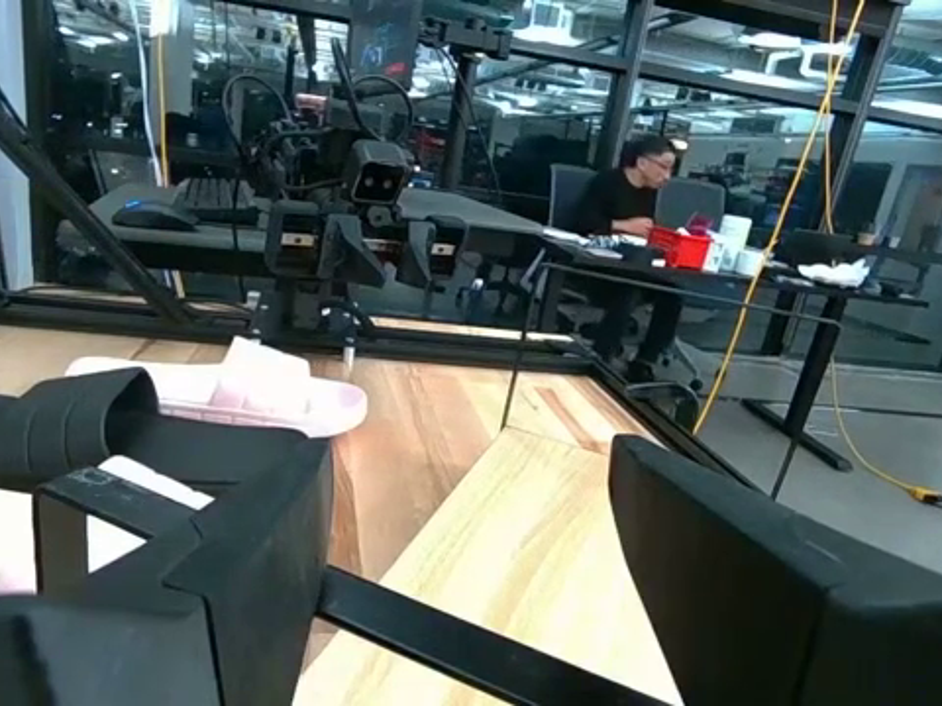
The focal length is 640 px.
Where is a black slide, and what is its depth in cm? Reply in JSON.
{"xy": [22, 440], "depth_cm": 39.6}
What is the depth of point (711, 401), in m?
3.484
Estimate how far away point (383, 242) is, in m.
0.602
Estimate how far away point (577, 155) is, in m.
4.061
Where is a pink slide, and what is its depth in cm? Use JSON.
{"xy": [258, 391], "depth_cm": 51.2}
